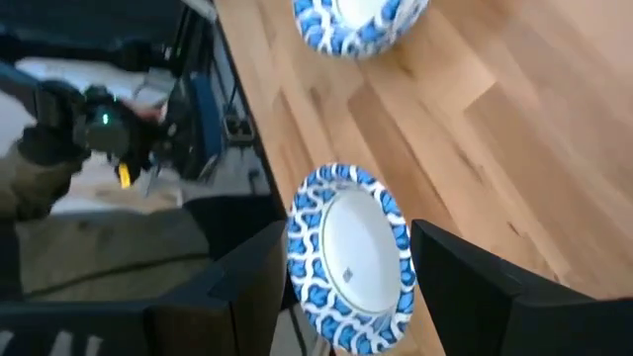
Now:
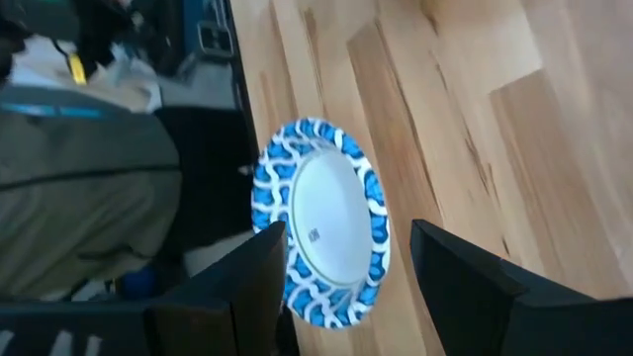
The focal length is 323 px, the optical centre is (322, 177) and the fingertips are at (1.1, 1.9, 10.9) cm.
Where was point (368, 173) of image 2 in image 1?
[382, 193]
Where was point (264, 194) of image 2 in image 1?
[297, 244]
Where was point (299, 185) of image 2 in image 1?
[326, 230]
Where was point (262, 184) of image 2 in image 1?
[294, 235]
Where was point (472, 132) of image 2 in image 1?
[459, 143]
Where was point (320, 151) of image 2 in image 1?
[340, 194]
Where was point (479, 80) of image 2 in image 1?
[453, 104]
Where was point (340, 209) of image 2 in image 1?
[367, 245]
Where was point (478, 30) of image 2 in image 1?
[444, 69]
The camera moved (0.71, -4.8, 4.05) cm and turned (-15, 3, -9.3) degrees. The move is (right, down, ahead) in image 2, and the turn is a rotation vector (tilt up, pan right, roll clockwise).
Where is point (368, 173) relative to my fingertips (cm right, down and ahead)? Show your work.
In image 1: (382, 193)
Lens distortion: small
Without the rotation = (382, 193) rotated by (15, -3, 9.3) degrees = (369, 116)
Shift in y = 116 − 173 = -57 px
Pixels from centre = 116 − 177 = -61 px
Depth = (focal length × move down − pixels from centre × move ahead) / shift = (323 × (-4.8) − (-61) × 4.05) / (-57) = (-1550.4 − (-247.05)) / (-57) = -1303.35 / (-57) = 22.9 cm
Right of the camera = (x − centre x) × depth / focal length = (368 − 322) × 22.9 / 323 = 3.3 cm
Down from the camera = (y − centre y) × depth / focal length = (173 − 177) × 22.9 / 323 = -0.3 cm
Offset = (right, down, depth) − fingertips = (3.3, -0.3, 22.9) − (1.1, 1.9, 10.9) = (2.2, -2.2, 12.0) cm
Between the fingers? no
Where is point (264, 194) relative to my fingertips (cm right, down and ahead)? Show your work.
In image 1: (297, 244)
Lens distortion: small
Without the rotation = (297, 244) rotated by (15, -3, 9.3) degrees = (277, 153)
Shift in y = 153 − 194 = -41 px
Pixels from centre = 153 − 177 = -24 px
Depth = (focal length × move down − pixels from centre × move ahead) / shift = (323 × (-4.8) − (-24) × 4.05) / (-41) = (-1550.4 − (-97.2)) / (-41) = -1453.2 / (-41) = 35.4 cm
Right of the camera = (x − centre x) × depth / focal length = (264 − 322) × 35.4 / 323 = -6.4 cm
Down from the camera = (y − centre y) × depth / focal length = (194 − 177) × 35.4 / 323 = 1.9 cm
Offset = (right, down, depth) − fingertips = (-6.4, 1.9, 35.4) − (1.1, 1.9, 10.9) = (-7.5, 0.0, 24.5) cm
Between the fingers? no
